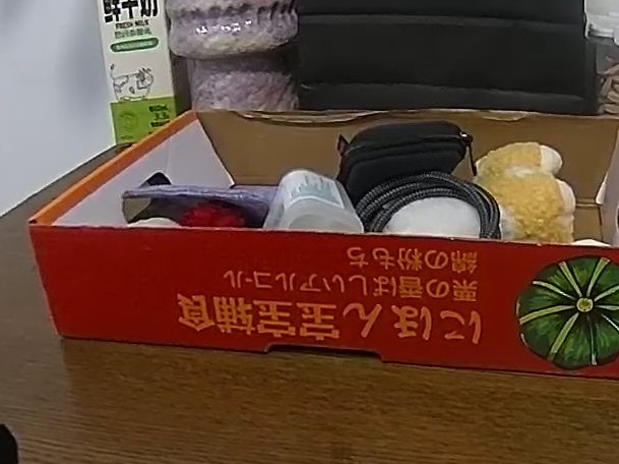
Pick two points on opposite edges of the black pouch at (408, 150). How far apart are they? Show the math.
Actual span ≈ 7.6 cm
Opposite edges: (339, 174), (462, 132)
Span in pixels = sqrt((462 - 339)^2 + (174 - 132)^2) = 130 px
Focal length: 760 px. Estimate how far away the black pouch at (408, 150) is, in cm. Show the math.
Distance from the camera = focal length * actual span / span in pixels = 760 * 7.6 / 130 = 44.4 cm
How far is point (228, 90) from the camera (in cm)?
69.1
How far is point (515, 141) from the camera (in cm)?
53.1
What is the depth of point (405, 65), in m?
0.640
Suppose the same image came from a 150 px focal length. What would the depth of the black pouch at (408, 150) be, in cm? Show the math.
Distance from the camera = focal length * actual span / span in pixels = 150 * 7.6 / 130 = 8.8 cm
